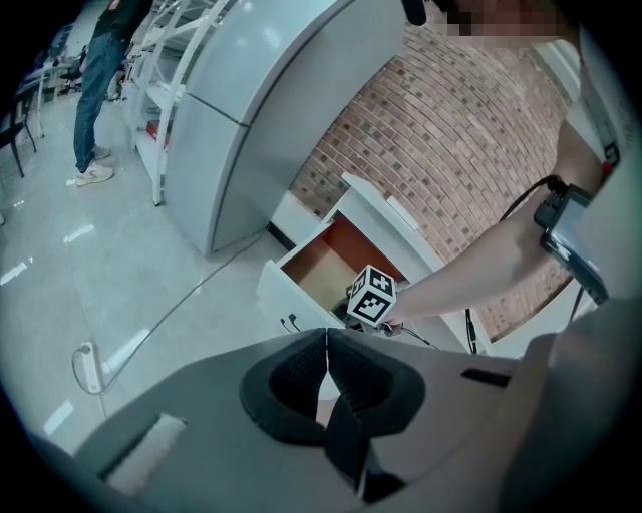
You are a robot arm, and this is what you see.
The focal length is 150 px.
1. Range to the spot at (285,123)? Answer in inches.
Somewhere near 18.4 inches.
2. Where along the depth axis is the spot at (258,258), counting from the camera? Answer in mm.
It's about 939 millimeters away.
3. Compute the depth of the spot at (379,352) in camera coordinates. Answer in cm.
The spot at (379,352) sits about 6.5 centimeters away.
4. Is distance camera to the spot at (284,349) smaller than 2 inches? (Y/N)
N
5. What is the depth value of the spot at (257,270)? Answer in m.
The spot at (257,270) sits about 0.884 meters away.
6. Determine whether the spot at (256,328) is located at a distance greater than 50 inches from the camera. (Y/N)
N
